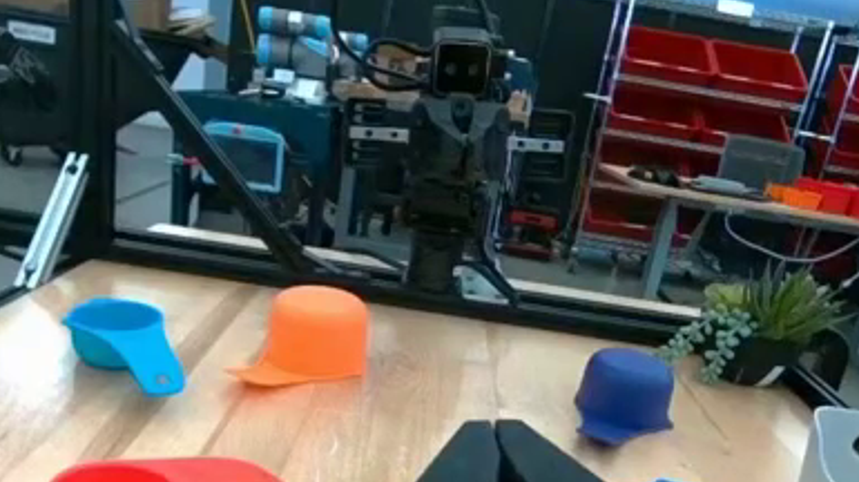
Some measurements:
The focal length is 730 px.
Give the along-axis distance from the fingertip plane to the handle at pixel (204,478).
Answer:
22.2 centimeters
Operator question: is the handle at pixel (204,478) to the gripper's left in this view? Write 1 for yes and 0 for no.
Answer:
1
